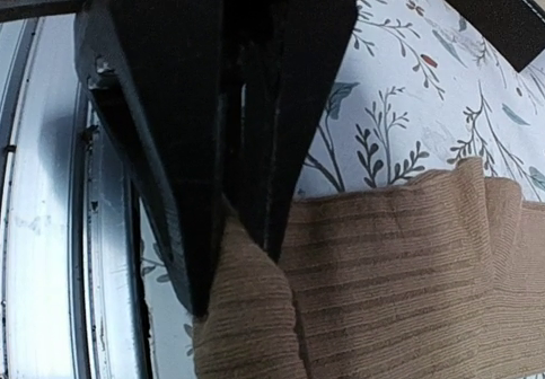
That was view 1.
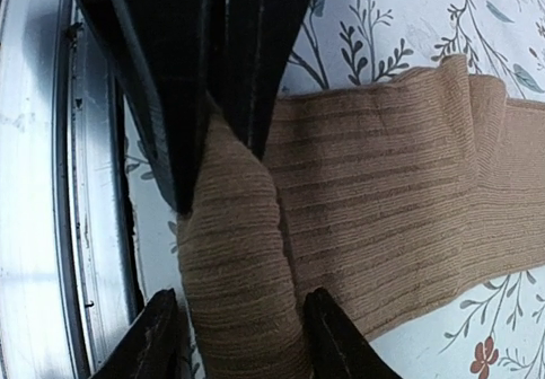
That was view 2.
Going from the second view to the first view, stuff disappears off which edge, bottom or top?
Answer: Bottom.
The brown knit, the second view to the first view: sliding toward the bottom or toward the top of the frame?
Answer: Toward the bottom.
